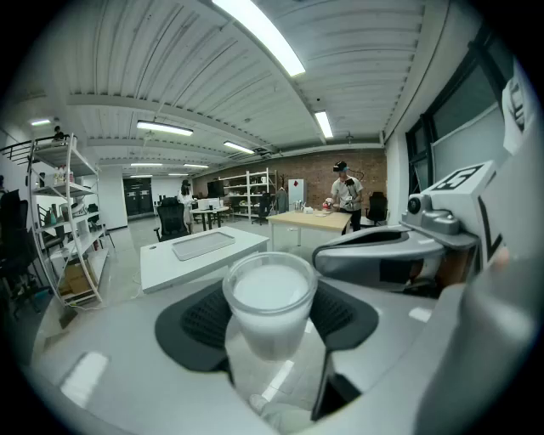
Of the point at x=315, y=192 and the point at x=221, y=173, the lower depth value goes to the point at x=315, y=192.
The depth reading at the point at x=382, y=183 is 2.4 m.
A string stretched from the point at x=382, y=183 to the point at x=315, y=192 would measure 1.6 m.
